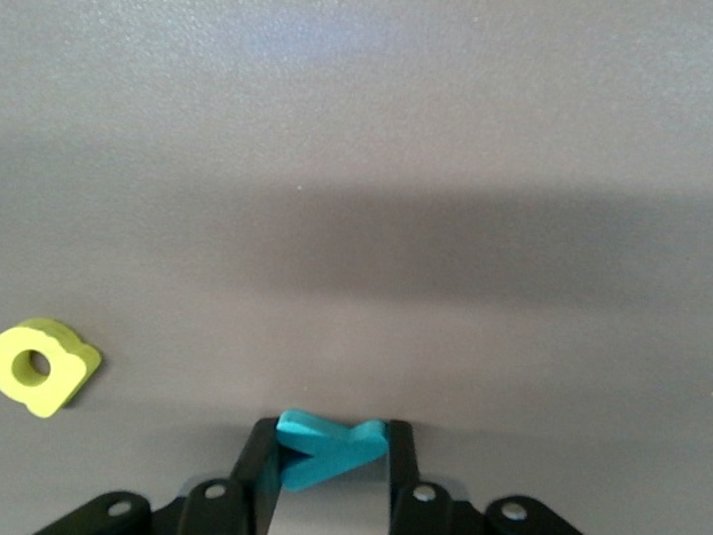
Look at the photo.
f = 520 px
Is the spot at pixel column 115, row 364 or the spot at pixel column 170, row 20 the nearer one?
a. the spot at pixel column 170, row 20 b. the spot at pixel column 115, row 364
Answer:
a
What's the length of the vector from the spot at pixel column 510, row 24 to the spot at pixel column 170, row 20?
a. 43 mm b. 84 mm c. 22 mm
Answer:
b
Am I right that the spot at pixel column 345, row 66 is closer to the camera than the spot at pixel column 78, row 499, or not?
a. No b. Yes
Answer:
b
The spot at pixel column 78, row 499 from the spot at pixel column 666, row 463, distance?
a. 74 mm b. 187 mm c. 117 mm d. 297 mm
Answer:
b
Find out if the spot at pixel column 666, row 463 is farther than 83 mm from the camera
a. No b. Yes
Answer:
b
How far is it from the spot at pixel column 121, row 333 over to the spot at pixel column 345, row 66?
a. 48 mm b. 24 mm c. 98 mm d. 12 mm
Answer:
c
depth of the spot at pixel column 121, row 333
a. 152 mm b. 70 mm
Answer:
a
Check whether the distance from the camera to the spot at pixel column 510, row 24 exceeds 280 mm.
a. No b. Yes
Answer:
a
